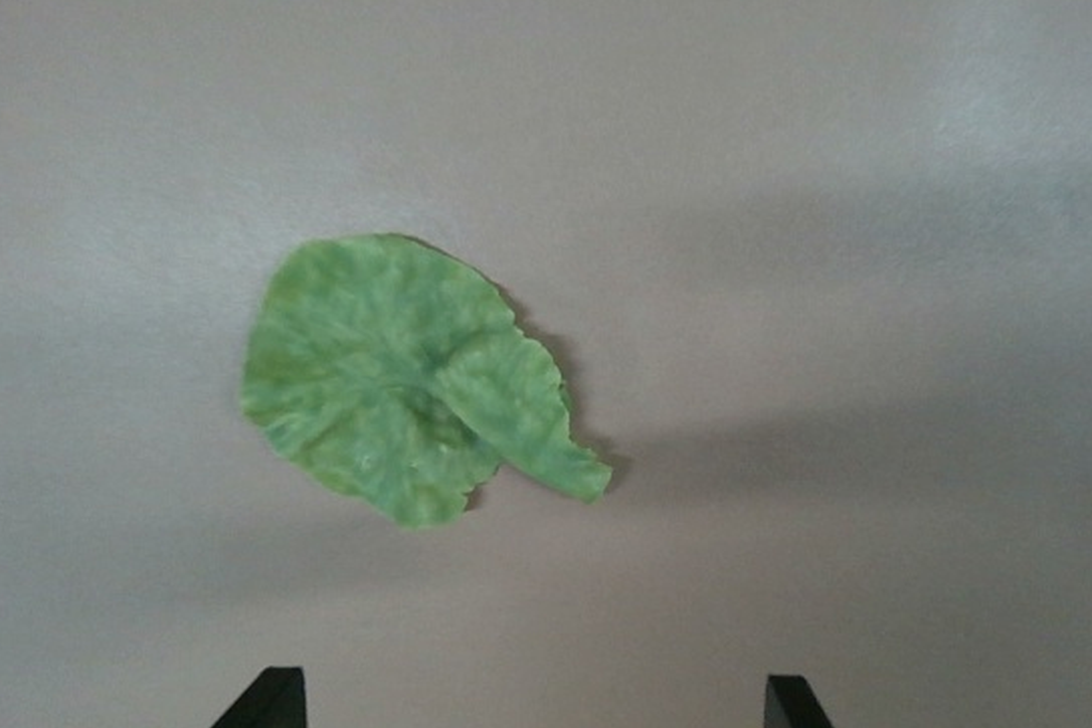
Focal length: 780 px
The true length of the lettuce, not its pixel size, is 14.9 cm.
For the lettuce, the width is 10.1 cm.
